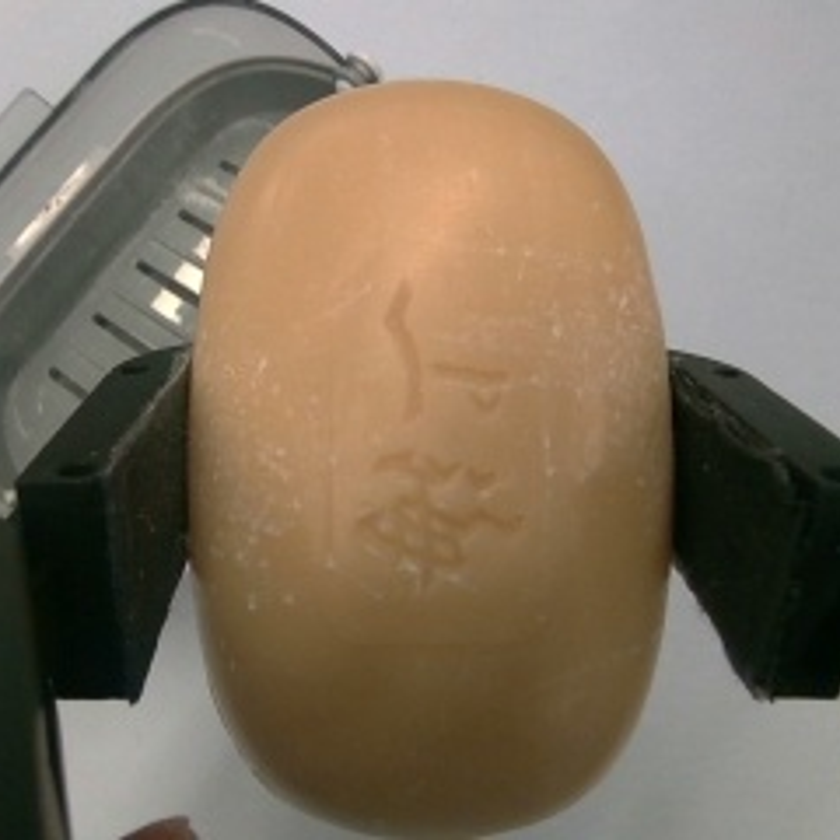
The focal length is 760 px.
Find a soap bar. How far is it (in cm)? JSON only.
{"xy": [432, 446], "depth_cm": 7.7}
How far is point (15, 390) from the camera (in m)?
0.173
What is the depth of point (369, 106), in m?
0.091
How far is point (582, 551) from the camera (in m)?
0.079
